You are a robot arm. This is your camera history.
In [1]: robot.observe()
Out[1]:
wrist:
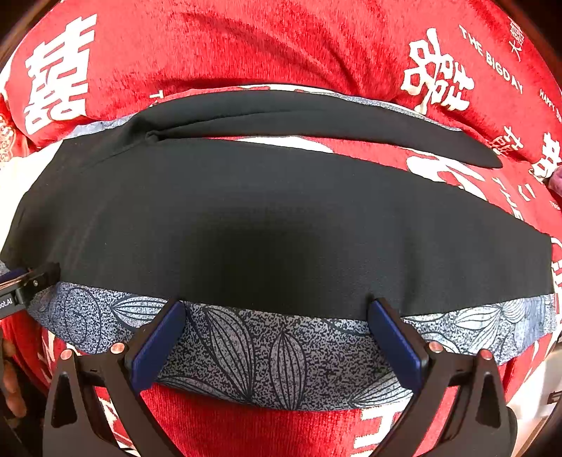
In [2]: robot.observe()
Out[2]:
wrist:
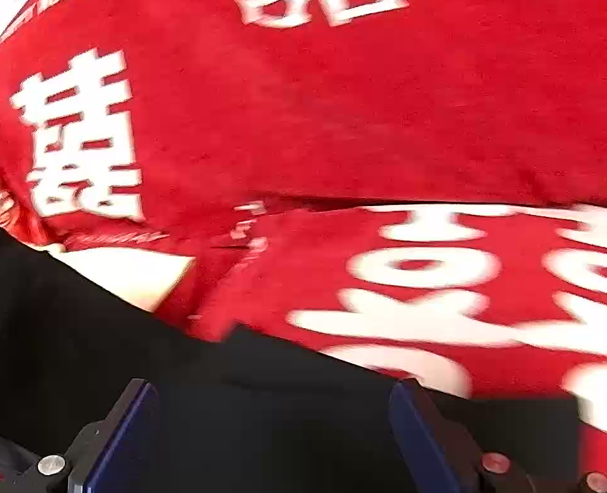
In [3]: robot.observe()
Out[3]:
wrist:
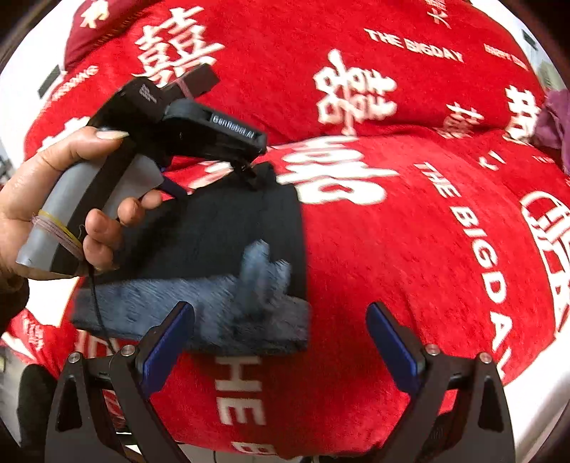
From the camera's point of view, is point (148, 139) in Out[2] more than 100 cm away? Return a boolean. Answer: False
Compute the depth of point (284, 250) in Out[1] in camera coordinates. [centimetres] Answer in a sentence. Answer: Measured from the camera, point (284, 250) in Out[1] is 12.2 cm away.
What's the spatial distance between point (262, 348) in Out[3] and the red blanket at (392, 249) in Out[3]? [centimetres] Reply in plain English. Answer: Straight-line distance, point (262, 348) in Out[3] to the red blanket at (392, 249) in Out[3]: 14.6 cm.
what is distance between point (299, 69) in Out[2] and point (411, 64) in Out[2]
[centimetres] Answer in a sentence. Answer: From point (299, 69) in Out[2] to point (411, 64) in Out[2] it is 12.3 cm.
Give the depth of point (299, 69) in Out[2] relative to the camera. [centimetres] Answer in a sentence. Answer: The scene depth at point (299, 69) in Out[2] is 40.2 cm.
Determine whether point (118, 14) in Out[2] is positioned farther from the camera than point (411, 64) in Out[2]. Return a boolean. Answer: True
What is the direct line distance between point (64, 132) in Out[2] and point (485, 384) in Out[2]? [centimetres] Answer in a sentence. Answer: The segment joining point (64, 132) in Out[2] and point (485, 384) in Out[2] has a length of 74.5 cm.
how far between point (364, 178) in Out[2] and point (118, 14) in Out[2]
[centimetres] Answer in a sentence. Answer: In the real scene, point (364, 178) in Out[2] and point (118, 14) in Out[2] are separated by 45.3 cm, point to point.
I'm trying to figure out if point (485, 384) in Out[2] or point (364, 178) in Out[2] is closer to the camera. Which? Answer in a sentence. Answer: Of point (364, 178) in Out[2] and point (485, 384) in Out[2], the one nearer the lens is point (485, 384) in Out[2].
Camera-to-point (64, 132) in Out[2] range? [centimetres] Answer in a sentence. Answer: From where the picture was taken, point (64, 132) in Out[2] is about 60.8 cm away.
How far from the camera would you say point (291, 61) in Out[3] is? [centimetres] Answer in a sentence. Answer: The distance between the lens and point (291, 61) in Out[3] is 34.3 cm.
